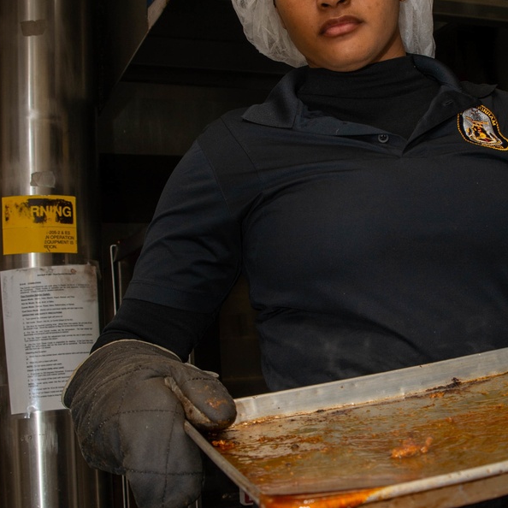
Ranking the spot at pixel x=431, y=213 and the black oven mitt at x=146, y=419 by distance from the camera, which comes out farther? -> spot at pixel x=431, y=213
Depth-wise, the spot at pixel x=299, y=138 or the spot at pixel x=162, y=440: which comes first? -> spot at pixel x=162, y=440
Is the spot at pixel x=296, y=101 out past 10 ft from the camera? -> no
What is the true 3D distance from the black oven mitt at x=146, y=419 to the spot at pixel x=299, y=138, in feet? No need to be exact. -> 2
